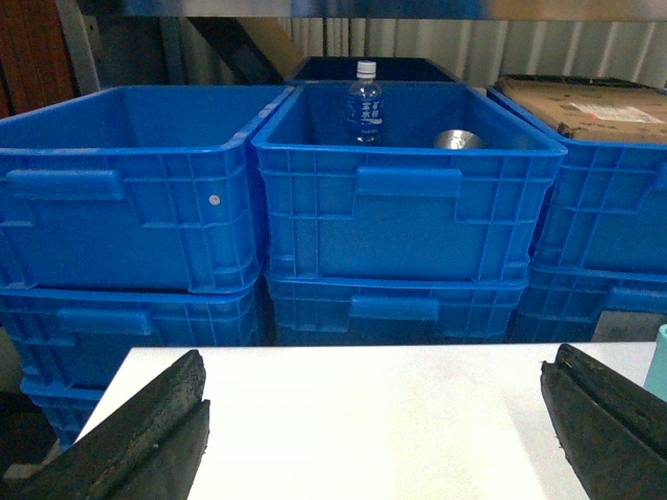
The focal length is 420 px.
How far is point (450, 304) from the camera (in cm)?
50.6
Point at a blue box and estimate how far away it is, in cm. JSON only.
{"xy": [403, 208], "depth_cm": 44.8}
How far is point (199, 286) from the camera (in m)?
0.464
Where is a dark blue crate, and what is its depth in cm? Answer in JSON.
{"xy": [606, 221], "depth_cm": 48.9}
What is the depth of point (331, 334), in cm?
54.3
